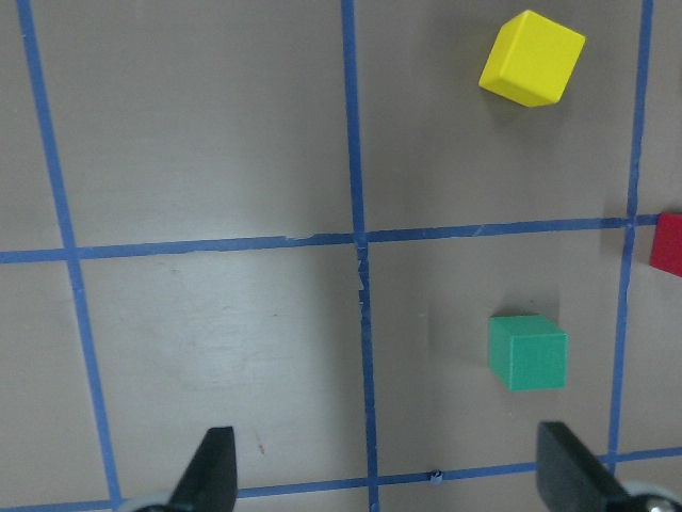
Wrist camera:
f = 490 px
**Question:** Operator check: the red block @ (x=666, y=255) left or right of TCP?
**Answer:** right

**Question:** would 20in of forward travel leave the gripper short of the red block @ (x=666, y=255)
Yes or no?
**Answer:** no

**Question:** would 20in of forward travel leave the gripper short of the green block @ (x=526, y=346)
Yes or no?
**Answer:** no

**Question:** Determine the lateral and vertical displacement of the end effector required to align it with the yellow cube in the gripper frame. Give it in inches.
**Answer:** right by 5.5in, up by 7.6in

**Question:** which way to nudge the arm for the green block @ (x=526, y=346), left or right
**Answer:** right

**Question:** How far away along the pointing direction is the yellow cube from the gripper fingertips? Give it in inches.
**Answer:** 10.0in

